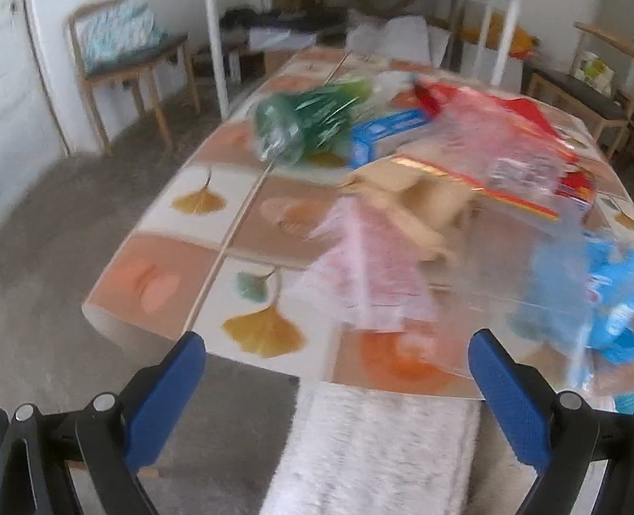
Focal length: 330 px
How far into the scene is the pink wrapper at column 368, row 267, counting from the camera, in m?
Roughly 0.196 m from the viewpoint.
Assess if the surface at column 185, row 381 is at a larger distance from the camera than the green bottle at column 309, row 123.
no
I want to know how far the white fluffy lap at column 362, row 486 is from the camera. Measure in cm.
Somewhere near 15.9 cm.
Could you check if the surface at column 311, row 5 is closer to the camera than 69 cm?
no
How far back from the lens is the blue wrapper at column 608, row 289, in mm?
Roughly 161 mm.
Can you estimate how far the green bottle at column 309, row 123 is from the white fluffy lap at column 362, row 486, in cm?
Just about 28.8 cm.
